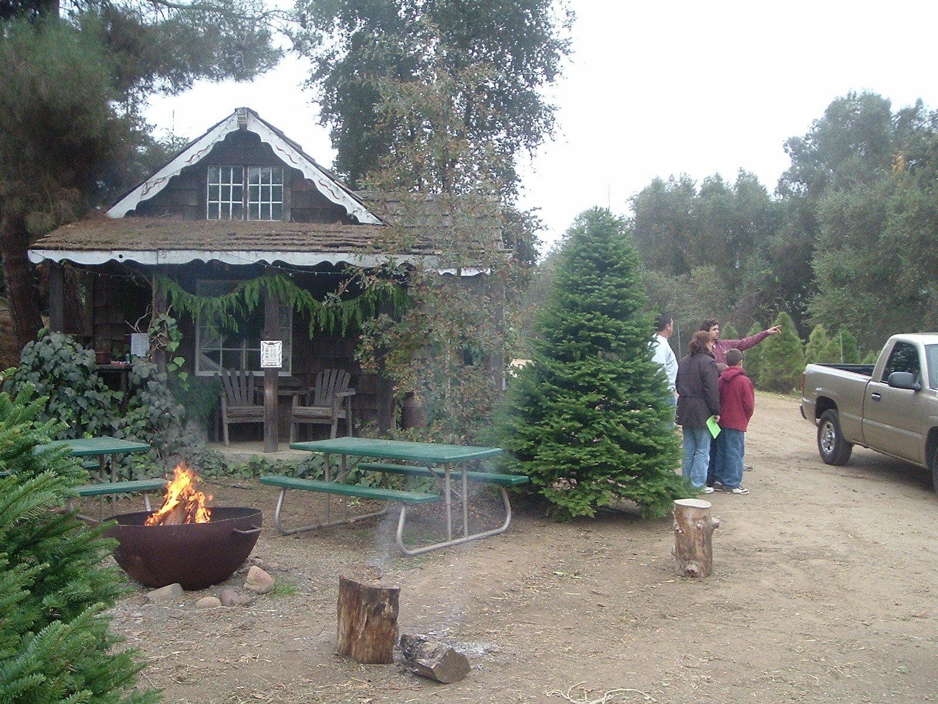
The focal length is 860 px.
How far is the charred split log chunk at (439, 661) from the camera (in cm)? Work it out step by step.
Opposite edges: (399, 640), (470, 669)
True size: about 39.2 cm
Size in pixels = sqrt((470 - 399)^2 + (669 - 640)^2) = 77 px
Distance from the camera = focal length * true size / size in pixels = 860 * 39.2 / 77 = 437.8 cm
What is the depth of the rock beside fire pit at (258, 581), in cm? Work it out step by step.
Opposite edges: (246, 576), (273, 585)
True size: about 19.9 cm
Size in pixels = sqrt((273 - 246)^2 + (585 - 576)^2) = 28 px
Distance from the camera = focal length * true size / size in pixels = 860 * 19.9 / 28 = 611.2 cm
